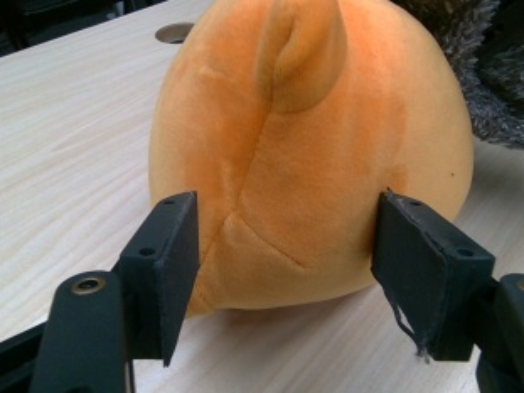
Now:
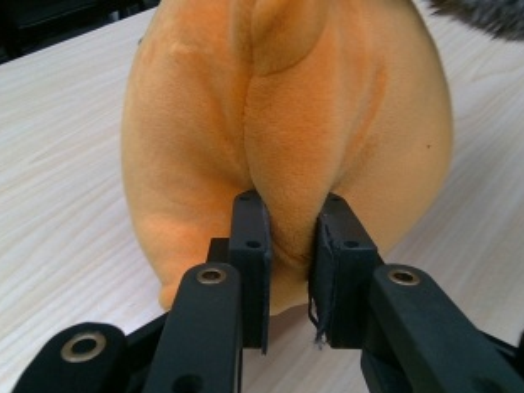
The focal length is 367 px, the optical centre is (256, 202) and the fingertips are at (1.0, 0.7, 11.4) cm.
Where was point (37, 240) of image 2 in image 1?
[63, 226]
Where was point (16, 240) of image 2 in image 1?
[41, 226]
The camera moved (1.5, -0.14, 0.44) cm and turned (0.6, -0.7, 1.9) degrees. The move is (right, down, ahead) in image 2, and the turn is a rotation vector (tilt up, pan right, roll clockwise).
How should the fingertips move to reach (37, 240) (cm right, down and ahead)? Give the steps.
Match in image 1: (63, 226)
Lens distortion: small
With the camera's turn undone = (63, 226) rotated by (-0.6, 0.7, -1.9) degrees = (69, 236)
Shift in x = 69 - 37 = 32 px
Pixels from centre = 69 - 256 = -187 px
Depth = (focal length * move right - pixels from centre * move ahead) / shift = (367 * 1.5 - (-187) * 0.44) / 32 = (550.5 - (-82.28)) / 32 = 632.78 / 32 = 19.8 cm
Right of the camera = (x - centre x) * depth / focal length = (37 - 256) * 19.8 / 367 = -11.8 cm
Down from the camera = (y - centre y) * depth / focal length = (240 - 202) * 19.8 / 367 = 2.1 cm
Offset = (right, down, depth) - fingertips = (-11.8, 2.1, 19.8) - (1.0, 0.7, 11.4) = (-12.8, 1.4, 8.4) cm
Between the fingers? no
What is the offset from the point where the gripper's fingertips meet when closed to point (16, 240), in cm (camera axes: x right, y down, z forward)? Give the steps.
Match in image 1: (41, 226)
Lens distortion: small
With the camera's turn undone = (41, 226) rotated by (-0.6, 0.7, -1.9) degrees = (48, 237)
Shift in x = 48 - 16 = 32 px
Pixels from centre = 48 - 256 = -208 px
Depth = (focal length * move right - pixels from centre * move ahead) / shift = (367 * 1.5 - (-208) * 0.44) / 32 = (550.5 - (-91.52)) / 32 = 642.02 / 32 = 20.1 cm
Right of the camera ≈ -13.3 cm
Down from the camera ≈ 2.1 cm
Offset = (right, down, depth) - fingertips = (-13.3, 2.1, 20.1) - (1.0, 0.7, 11.4) = (-14.3, 1.4, 8.7) cm
Between the fingers? no
